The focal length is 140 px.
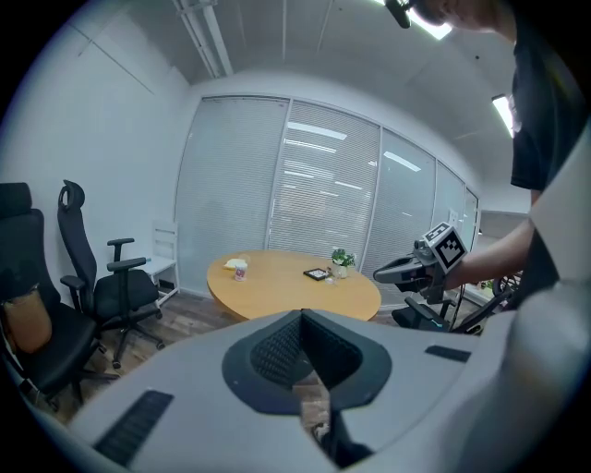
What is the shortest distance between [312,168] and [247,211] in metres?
0.78

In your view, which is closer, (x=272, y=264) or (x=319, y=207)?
(x=272, y=264)

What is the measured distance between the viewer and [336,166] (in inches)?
51.75

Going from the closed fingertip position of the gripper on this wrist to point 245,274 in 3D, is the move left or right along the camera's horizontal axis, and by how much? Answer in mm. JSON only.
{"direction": "left", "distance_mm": 248}

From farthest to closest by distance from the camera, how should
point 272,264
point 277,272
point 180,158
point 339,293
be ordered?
point 180,158 > point 272,264 > point 277,272 > point 339,293

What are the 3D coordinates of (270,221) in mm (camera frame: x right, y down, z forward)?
(-279, -161, 1355)

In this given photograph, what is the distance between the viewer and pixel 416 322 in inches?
26.99

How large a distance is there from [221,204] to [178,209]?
1.777 ft

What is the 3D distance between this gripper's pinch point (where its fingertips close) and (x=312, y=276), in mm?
687

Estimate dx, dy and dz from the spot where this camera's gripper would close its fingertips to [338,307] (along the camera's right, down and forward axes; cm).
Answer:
(15.3, 22.7, 40.4)

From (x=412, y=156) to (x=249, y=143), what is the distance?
1971mm

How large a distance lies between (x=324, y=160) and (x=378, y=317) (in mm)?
2014

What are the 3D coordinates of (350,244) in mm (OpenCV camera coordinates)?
(563, 75, 1448)

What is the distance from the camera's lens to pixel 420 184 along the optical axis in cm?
140.0

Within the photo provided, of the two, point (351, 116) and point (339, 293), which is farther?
point (351, 116)

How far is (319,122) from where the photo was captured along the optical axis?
4.036 ft

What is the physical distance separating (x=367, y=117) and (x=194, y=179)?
81.39 inches

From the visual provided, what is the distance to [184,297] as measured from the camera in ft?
4.13

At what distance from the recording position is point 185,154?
1.17 m

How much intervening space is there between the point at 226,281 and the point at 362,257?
54.58 inches

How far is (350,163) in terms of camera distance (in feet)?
4.33

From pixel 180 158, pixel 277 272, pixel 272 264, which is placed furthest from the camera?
pixel 180 158

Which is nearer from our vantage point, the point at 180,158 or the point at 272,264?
the point at 272,264

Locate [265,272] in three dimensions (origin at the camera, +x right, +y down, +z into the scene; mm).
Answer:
(-178, 194, 734)

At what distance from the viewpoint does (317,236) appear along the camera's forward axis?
1.41 m

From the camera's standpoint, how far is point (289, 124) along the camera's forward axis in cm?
121.4

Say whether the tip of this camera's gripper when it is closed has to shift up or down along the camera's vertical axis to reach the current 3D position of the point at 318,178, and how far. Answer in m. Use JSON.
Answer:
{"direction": "up", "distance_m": 0.642}
